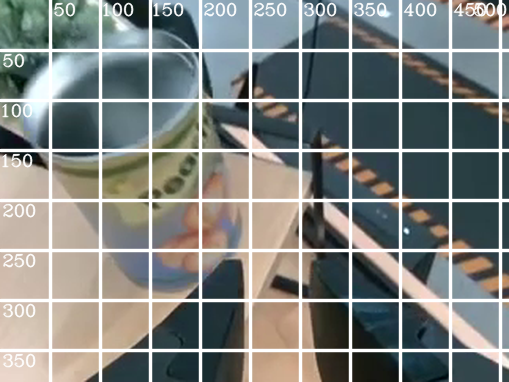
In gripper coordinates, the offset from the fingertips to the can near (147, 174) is 4.0cm left, 0.0cm up and 6.8cm forward.
